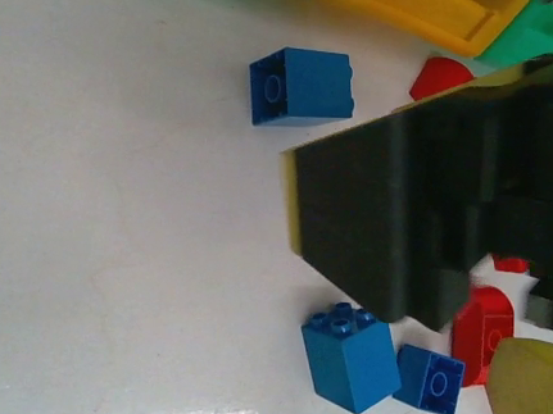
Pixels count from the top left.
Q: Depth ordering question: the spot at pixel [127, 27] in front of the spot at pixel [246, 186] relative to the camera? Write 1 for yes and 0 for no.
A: 1
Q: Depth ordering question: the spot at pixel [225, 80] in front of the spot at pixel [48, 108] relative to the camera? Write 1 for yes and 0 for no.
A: 0
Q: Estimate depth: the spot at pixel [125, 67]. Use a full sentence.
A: Measured from the camera, the spot at pixel [125, 67] is 0.215 meters away.
